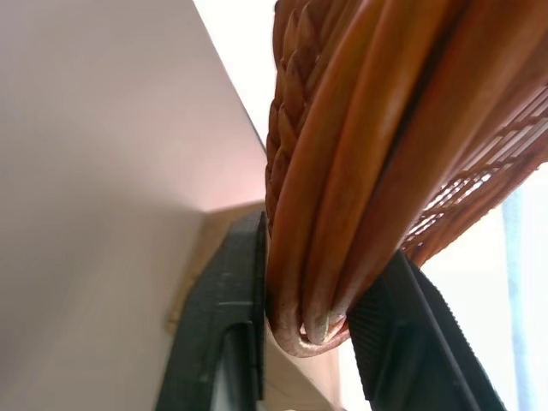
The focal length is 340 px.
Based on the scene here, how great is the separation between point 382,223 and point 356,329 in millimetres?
25

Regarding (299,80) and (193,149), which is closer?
(299,80)

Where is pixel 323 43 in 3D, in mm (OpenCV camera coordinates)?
(10, -33, 67)

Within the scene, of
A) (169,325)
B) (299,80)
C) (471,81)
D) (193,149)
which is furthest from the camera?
(193,149)

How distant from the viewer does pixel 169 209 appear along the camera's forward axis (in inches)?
12.86

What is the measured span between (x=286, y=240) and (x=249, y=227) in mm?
18

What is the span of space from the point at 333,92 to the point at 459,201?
10.7 centimetres

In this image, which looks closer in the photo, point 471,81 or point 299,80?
point 471,81

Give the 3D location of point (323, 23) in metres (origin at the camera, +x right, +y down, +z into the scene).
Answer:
(0.010, -0.036, 0.066)

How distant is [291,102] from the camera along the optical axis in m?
0.072

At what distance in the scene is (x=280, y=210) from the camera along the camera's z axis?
63mm

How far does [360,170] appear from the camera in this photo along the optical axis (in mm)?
58

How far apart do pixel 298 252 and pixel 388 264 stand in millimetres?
20

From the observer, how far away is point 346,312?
0.072 meters

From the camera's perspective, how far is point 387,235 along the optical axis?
6.1cm

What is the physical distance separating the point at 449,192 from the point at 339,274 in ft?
0.263

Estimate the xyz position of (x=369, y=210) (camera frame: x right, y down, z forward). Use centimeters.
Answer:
(1.7, 0.1, 6.1)

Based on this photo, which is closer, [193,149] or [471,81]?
[471,81]

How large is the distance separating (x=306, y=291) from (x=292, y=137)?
32mm

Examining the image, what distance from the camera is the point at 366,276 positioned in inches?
2.52

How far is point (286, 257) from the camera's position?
6.4cm

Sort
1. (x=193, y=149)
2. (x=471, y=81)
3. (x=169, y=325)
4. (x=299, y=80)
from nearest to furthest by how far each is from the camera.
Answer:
(x=471, y=81), (x=299, y=80), (x=169, y=325), (x=193, y=149)

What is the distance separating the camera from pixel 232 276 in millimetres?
63
